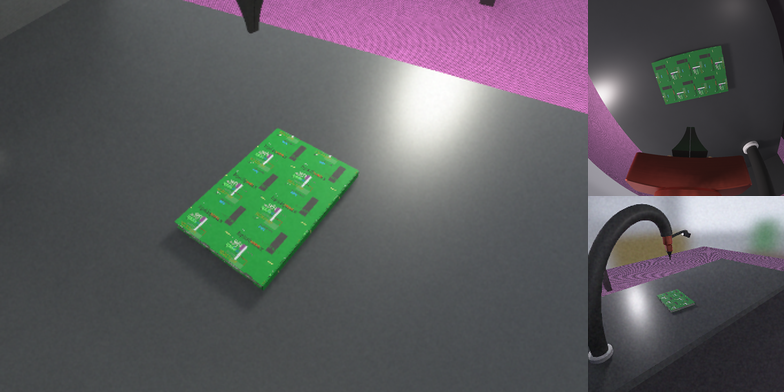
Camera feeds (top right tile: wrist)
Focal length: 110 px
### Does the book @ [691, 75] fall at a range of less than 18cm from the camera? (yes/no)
no

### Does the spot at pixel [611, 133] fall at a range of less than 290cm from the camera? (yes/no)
yes

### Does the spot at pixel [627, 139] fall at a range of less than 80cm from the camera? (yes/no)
no

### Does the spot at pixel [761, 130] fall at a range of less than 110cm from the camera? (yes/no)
yes

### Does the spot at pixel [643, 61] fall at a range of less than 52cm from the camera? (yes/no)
yes

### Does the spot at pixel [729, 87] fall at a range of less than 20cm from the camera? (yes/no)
no

